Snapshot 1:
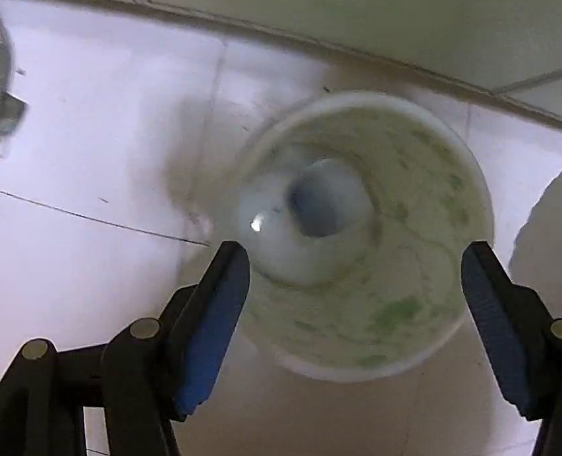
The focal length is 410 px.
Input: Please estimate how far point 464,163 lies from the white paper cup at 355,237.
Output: 0.162 m
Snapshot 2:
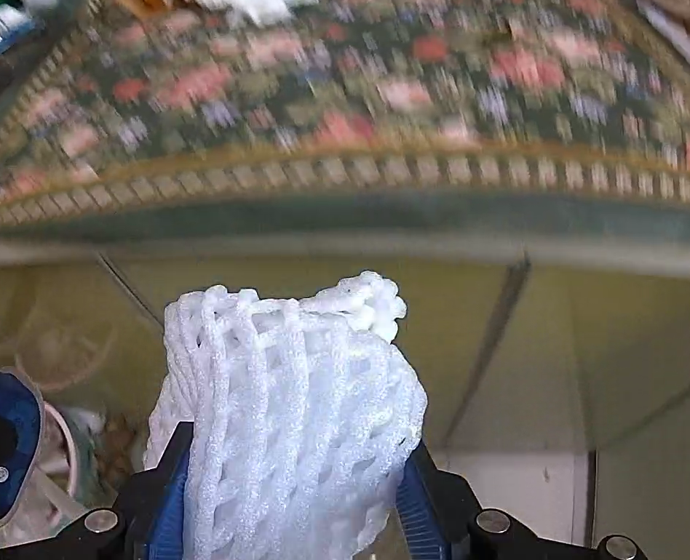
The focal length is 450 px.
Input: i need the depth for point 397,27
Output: 0.334 m
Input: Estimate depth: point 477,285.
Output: 0.313 m
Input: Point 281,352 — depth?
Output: 0.117 m
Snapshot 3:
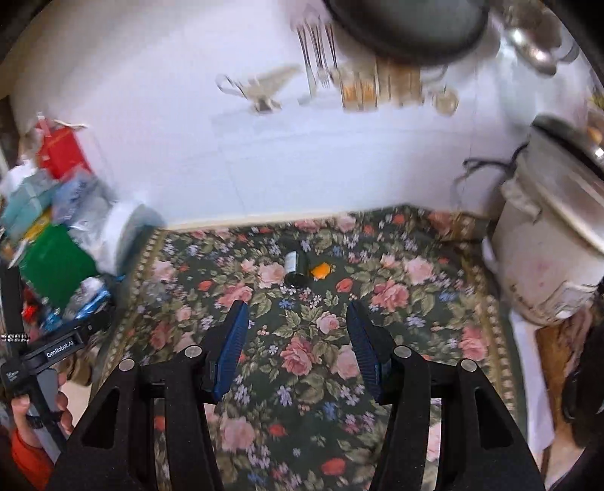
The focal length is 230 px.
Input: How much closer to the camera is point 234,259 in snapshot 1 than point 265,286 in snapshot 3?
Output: 0.273 m
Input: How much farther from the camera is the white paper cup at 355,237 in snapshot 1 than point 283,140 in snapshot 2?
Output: 0.122 m
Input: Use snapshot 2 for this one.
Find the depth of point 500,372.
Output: 0.447 m
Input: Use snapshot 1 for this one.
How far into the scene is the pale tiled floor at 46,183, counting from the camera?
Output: 0.351 m
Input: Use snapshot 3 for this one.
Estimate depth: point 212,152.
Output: 0.382 m
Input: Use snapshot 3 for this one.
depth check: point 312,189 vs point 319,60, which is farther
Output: point 312,189
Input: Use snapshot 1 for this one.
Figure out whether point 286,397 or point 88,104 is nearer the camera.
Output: point 88,104
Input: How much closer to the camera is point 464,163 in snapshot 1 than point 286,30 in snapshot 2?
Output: 0.119 m
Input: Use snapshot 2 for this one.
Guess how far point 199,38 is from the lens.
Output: 0.374 m
